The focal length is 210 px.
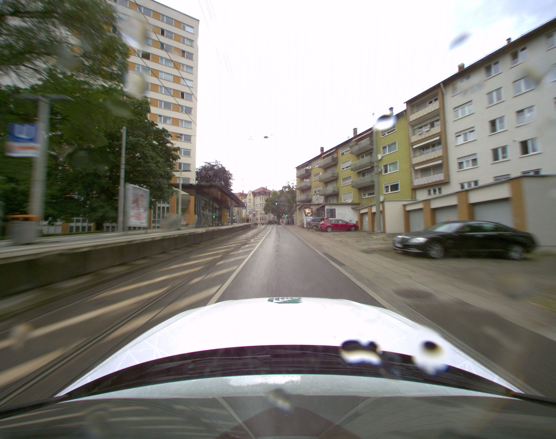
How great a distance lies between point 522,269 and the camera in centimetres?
605

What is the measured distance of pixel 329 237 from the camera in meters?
16.2

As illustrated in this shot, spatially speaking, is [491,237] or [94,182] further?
[94,182]

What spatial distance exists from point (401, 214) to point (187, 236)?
18.6 metres

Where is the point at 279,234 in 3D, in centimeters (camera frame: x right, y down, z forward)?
(-25, 159, 2075)

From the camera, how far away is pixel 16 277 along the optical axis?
4075mm

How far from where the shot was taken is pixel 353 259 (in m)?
7.57

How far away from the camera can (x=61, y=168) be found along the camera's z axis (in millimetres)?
21262

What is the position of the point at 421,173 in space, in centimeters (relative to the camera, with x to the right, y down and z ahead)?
(1733, -551, 2589)

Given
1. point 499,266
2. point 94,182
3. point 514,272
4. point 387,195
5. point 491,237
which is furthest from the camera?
point 387,195

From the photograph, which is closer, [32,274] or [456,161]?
[32,274]

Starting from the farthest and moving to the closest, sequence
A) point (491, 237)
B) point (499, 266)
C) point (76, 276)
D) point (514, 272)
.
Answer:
point (491, 237), point (499, 266), point (514, 272), point (76, 276)

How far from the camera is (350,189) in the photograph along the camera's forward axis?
1385 inches

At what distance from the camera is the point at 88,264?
562 centimetres

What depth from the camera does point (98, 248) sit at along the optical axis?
19.5ft

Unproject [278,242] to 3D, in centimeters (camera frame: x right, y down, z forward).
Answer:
(-22, 155, 1323)

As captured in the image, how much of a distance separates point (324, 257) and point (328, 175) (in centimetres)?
3162

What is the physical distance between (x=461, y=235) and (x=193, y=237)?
42.8ft

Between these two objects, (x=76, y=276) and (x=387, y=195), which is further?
(x=387, y=195)

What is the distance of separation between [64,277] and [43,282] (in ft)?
1.18

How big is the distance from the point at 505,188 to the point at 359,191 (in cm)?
2263

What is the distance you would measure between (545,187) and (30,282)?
19332 mm

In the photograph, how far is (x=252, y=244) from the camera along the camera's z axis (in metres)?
12.5
